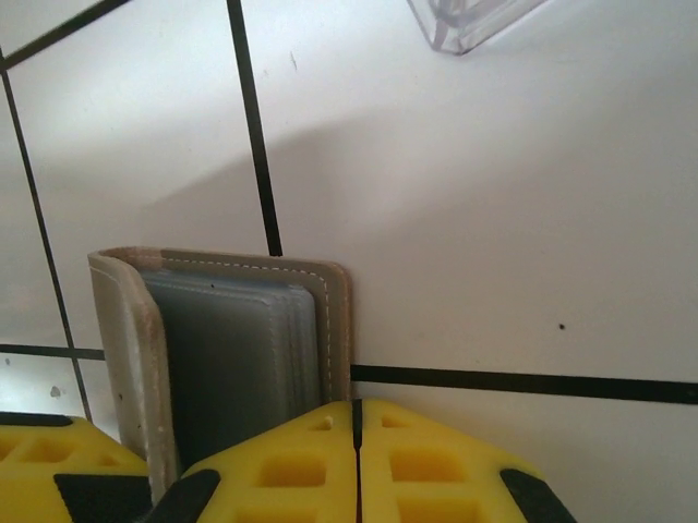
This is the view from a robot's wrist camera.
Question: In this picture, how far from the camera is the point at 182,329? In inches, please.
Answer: 4.2in

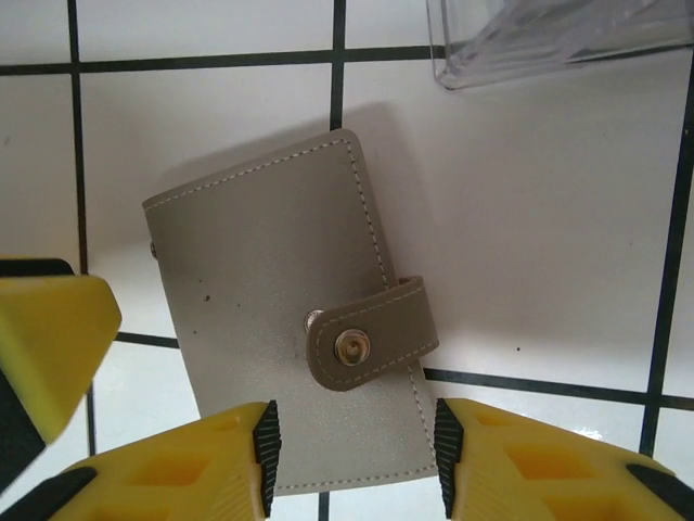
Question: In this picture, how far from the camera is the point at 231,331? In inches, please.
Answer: 5.3in

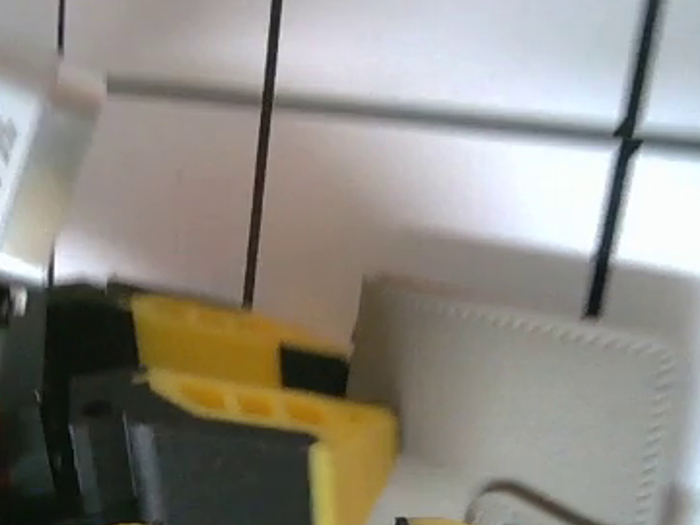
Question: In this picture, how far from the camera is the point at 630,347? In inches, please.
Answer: 6.3in

